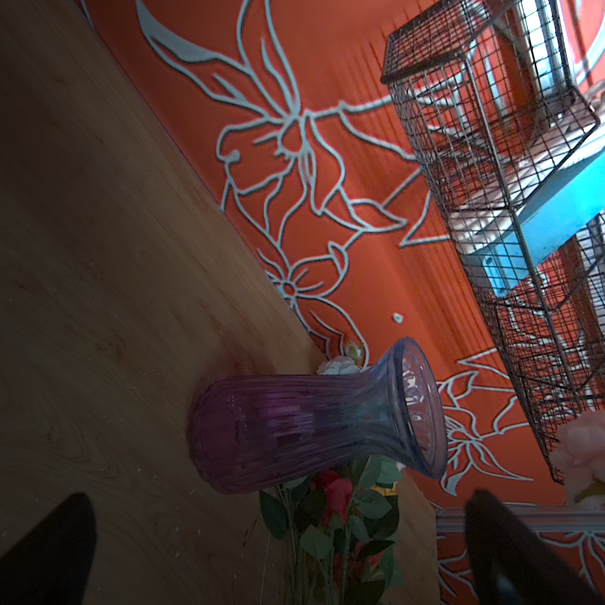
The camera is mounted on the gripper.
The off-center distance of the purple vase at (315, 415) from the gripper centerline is 3.5 cm right.
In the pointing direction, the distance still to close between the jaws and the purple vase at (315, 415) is 18.9 cm.
